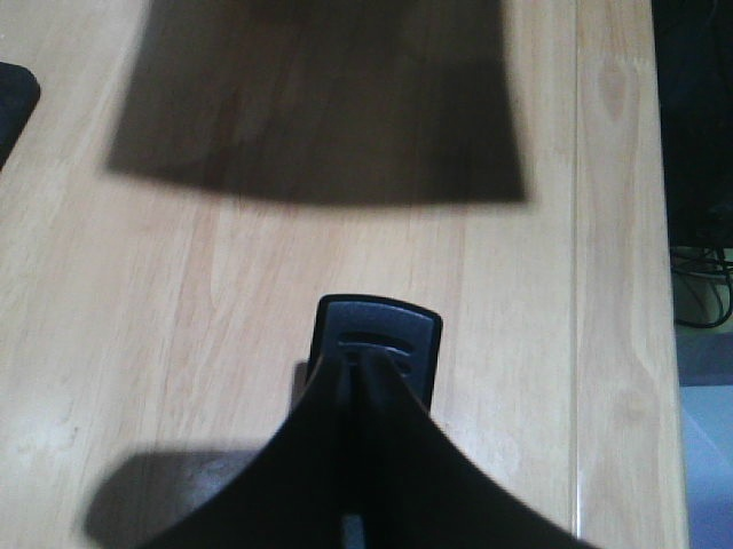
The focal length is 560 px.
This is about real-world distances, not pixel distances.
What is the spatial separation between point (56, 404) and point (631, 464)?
216 mm

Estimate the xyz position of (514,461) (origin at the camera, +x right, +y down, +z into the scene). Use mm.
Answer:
(62, 76, 212)

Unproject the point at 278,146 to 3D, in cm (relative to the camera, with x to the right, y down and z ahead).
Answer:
(-3.2, -5.1, 27.0)

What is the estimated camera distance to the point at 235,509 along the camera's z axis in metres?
0.066

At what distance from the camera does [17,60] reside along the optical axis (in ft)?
0.967

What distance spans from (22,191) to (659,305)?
280 millimetres

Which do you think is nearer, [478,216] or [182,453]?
[182,453]

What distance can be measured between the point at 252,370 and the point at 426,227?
0.096 m

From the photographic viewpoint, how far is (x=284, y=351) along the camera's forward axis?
228mm

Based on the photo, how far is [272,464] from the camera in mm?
77

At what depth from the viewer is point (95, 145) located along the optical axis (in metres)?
0.269

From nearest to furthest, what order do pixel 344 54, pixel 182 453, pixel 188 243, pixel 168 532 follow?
pixel 168 532
pixel 182 453
pixel 188 243
pixel 344 54

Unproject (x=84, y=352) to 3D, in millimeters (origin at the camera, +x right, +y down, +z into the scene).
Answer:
(-103, 39, 228)

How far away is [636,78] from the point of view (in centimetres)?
28.5

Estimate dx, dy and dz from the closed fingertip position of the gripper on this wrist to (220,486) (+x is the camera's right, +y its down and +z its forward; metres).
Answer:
(-0.045, 0.054, 0.088)

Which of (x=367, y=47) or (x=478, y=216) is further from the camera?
(x=367, y=47)

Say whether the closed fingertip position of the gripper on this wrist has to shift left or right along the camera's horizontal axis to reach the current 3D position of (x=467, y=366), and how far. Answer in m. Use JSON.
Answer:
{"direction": "right", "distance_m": 0.048}

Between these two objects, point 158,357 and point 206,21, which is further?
point 206,21

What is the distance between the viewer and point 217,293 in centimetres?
23.8

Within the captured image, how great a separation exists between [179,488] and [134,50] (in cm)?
21.1

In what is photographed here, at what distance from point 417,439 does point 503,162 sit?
0.205 m

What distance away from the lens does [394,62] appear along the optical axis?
29.1 cm

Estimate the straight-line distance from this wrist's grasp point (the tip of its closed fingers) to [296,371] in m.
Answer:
0.107

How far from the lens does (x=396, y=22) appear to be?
30.3 centimetres

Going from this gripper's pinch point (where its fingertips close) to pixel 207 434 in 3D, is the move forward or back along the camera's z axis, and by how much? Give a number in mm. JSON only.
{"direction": "forward", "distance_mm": 94}

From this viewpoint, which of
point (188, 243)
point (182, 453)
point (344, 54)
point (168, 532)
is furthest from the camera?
point (344, 54)

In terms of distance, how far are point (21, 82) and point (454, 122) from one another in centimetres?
20.9
